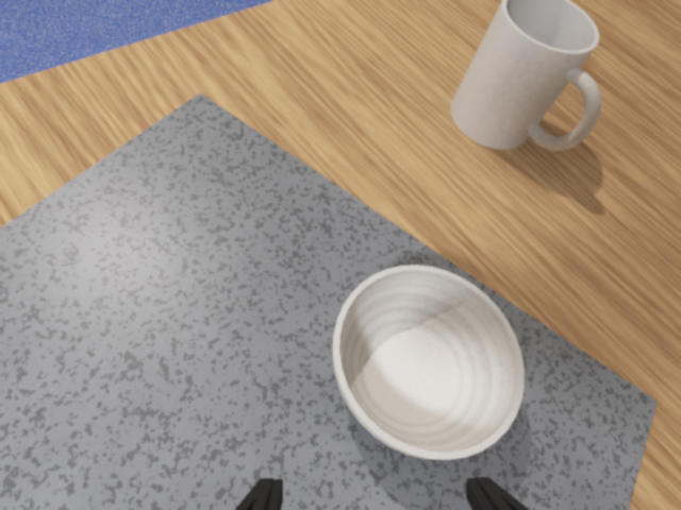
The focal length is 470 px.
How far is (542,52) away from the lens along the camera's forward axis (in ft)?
0.979

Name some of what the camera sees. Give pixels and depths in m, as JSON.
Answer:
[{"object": "mug", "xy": [528, 74], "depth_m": 0.313}, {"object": "bowl", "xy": [428, 362], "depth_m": 0.263}]

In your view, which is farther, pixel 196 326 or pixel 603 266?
pixel 603 266

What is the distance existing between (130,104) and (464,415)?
0.292 m

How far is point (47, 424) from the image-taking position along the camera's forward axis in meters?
0.217

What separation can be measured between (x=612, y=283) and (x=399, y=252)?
0.153 m

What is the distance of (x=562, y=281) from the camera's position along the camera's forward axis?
317 mm

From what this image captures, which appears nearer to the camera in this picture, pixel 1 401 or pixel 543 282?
pixel 1 401

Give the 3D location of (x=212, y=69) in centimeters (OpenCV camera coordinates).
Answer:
(-9.7, -14.1, 35.6)

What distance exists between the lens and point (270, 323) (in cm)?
26.2

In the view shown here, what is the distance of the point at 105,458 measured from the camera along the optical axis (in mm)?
215

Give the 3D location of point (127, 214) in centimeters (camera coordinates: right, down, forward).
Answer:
(-12.7, -2.4, 27.9)

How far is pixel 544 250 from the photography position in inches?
12.91

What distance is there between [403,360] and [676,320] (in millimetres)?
201

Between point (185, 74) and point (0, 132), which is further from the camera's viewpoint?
point (185, 74)

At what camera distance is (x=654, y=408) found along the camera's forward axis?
280 mm

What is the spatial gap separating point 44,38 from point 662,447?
4.852ft

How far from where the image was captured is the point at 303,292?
0.901 ft
